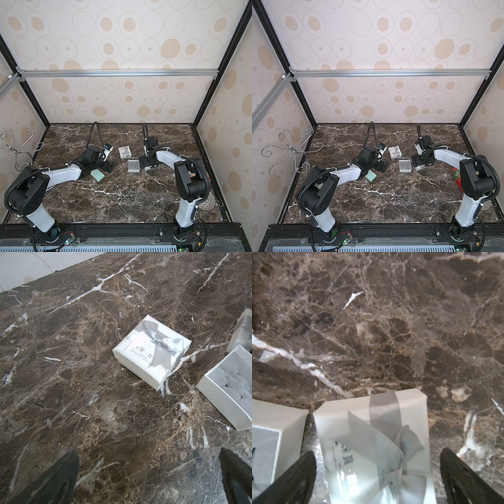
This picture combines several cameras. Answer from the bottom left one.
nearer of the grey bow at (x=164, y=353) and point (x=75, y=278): grey bow at (x=164, y=353)
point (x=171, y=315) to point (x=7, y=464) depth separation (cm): 6
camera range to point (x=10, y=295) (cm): 30
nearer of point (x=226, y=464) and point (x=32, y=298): point (x=226, y=464)
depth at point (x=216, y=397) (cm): 16
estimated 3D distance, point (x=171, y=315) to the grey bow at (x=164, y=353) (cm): 11
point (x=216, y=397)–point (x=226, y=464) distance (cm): 9
